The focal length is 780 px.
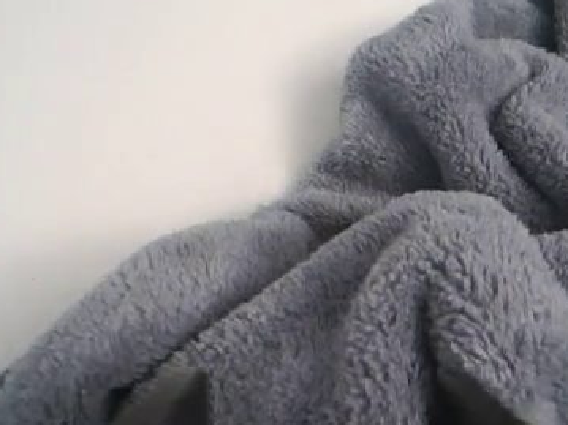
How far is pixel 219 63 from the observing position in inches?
13.41

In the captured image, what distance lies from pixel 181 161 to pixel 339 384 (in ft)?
0.555

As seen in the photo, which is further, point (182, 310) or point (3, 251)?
point (3, 251)

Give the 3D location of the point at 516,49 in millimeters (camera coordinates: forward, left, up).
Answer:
(299, -89, 62)

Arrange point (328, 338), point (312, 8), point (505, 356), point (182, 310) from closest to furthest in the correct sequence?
point (505, 356) → point (328, 338) → point (182, 310) → point (312, 8)

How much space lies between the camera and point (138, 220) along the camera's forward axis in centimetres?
30.4

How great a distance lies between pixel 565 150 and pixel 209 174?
0.448ft

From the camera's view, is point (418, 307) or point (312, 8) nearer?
point (418, 307)

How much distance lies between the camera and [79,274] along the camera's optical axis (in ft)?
0.965

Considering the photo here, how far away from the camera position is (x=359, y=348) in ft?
0.551

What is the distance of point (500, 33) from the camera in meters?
0.323

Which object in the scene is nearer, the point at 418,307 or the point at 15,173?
the point at 418,307

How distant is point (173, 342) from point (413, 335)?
2.65 inches

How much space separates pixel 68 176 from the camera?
1.035ft

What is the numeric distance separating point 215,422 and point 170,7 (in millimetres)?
228

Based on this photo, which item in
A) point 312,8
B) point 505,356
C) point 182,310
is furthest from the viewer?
point 312,8

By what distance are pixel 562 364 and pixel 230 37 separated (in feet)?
0.760

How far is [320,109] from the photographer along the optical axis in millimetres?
326

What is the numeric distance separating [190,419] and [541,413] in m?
0.083

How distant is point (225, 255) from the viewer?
0.231 meters

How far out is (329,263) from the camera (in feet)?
0.664

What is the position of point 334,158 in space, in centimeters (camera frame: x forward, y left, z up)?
(29.7, -1.9, 2.0)

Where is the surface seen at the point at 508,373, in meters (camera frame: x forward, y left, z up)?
(0.155, -0.045, -0.033)
